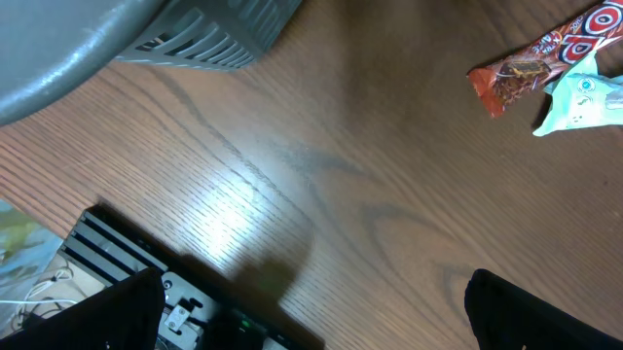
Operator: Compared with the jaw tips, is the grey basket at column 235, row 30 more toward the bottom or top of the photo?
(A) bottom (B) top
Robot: (B)
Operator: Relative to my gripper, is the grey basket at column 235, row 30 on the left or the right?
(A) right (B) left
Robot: (B)
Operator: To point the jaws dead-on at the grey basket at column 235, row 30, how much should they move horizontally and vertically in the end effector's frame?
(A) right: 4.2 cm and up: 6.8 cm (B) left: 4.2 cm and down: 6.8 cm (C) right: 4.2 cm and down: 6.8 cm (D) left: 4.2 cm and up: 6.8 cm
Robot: (D)
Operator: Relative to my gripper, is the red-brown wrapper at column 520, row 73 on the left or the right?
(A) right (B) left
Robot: (A)
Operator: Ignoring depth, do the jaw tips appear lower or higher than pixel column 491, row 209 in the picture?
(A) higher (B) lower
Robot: (B)
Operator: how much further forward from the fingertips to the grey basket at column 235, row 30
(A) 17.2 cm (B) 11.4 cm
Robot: (B)
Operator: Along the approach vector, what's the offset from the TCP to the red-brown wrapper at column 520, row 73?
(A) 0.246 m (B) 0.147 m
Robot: (A)
